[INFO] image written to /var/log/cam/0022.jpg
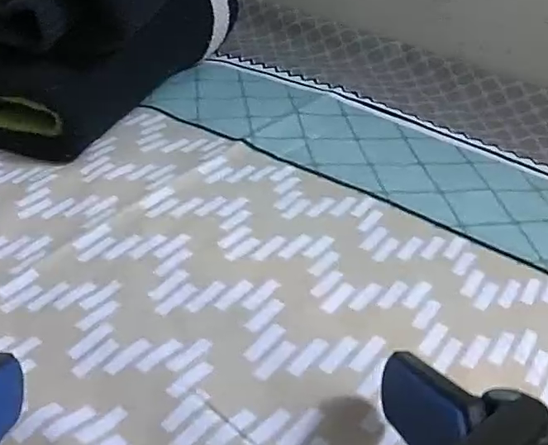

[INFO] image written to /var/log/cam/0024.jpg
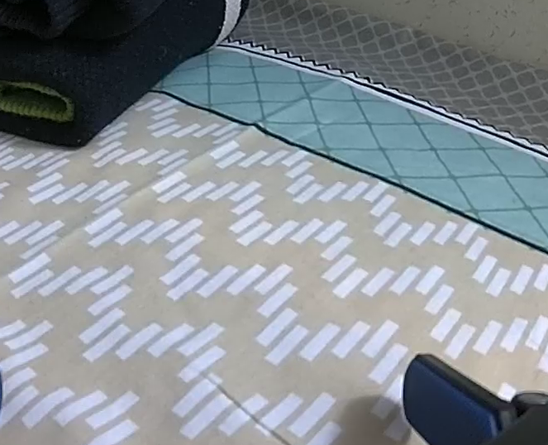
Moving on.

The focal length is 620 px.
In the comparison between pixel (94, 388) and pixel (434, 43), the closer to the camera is pixel (94, 388).
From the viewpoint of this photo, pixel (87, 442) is 14.9 cm away.
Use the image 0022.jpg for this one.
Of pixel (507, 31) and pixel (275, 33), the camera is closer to pixel (507, 31).
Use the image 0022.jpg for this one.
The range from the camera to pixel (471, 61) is 34.7 cm.
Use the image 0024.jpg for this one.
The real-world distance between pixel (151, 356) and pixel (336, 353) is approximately 5.4 cm.
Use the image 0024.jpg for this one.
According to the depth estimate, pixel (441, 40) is 36.0 cm from the camera.
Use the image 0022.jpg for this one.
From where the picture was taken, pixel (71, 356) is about 19.2 cm away.
